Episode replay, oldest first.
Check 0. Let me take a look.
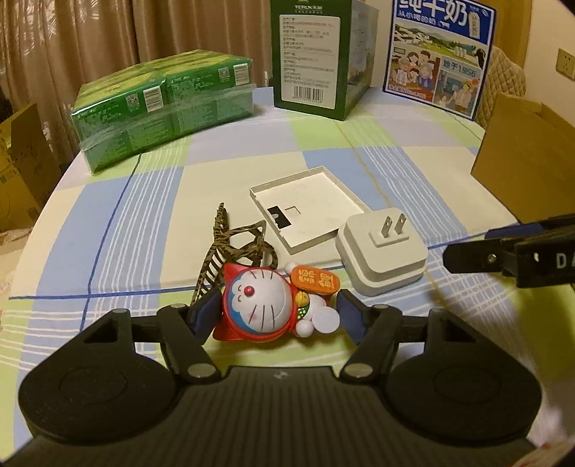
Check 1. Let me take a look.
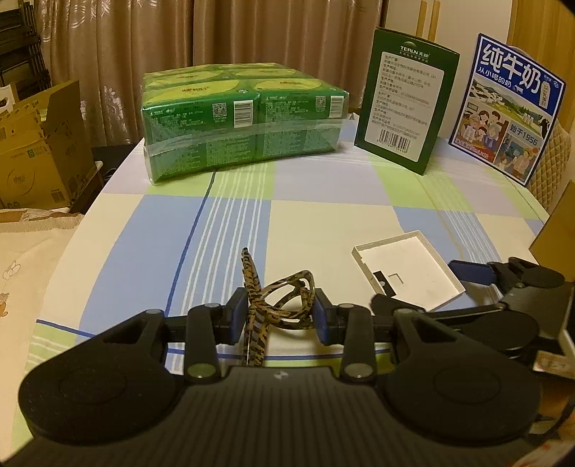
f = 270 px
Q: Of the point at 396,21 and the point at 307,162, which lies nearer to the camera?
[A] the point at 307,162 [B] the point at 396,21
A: [A] the point at 307,162
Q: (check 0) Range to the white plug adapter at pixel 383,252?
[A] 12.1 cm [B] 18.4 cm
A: [B] 18.4 cm
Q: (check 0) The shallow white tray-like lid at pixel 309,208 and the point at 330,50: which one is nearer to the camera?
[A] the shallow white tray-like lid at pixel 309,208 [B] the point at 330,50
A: [A] the shallow white tray-like lid at pixel 309,208
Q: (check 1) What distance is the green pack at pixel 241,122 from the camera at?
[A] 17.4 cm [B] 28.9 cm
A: [B] 28.9 cm
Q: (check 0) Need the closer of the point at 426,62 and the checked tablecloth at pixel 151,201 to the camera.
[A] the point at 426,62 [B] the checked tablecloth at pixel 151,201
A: [B] the checked tablecloth at pixel 151,201
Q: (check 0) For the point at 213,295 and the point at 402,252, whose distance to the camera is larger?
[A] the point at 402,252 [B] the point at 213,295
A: [A] the point at 402,252
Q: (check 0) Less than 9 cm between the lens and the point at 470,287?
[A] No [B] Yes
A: [A] No
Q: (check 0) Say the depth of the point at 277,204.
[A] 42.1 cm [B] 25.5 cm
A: [B] 25.5 cm
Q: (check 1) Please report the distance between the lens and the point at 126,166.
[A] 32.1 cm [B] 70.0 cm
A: [A] 32.1 cm
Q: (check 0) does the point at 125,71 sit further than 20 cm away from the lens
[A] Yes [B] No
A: [A] Yes
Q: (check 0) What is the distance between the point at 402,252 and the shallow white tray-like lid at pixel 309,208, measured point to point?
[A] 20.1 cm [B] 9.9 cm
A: [B] 9.9 cm
